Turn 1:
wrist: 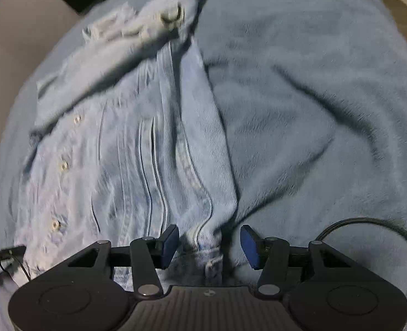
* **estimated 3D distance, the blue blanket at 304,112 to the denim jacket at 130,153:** 19 cm
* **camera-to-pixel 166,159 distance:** 20 cm
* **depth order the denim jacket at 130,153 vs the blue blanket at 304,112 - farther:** The denim jacket
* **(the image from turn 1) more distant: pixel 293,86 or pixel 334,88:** Pixel 293,86
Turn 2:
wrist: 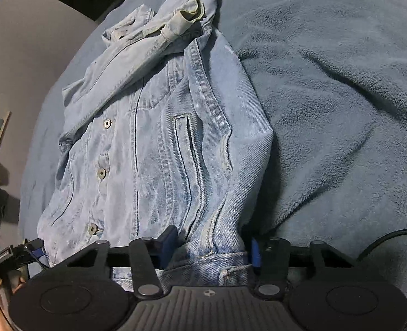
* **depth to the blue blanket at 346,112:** 15 cm
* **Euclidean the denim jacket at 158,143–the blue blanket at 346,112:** 20 cm
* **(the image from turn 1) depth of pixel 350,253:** 12 cm
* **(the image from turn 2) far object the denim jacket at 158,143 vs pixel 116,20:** Pixel 116,20
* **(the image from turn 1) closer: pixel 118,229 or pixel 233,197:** Pixel 233,197
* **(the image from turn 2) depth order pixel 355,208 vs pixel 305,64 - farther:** Pixel 305,64
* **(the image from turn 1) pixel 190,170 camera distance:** 19 cm
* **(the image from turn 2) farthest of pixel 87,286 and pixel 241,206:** Pixel 241,206
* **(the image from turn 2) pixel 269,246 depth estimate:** 9 cm
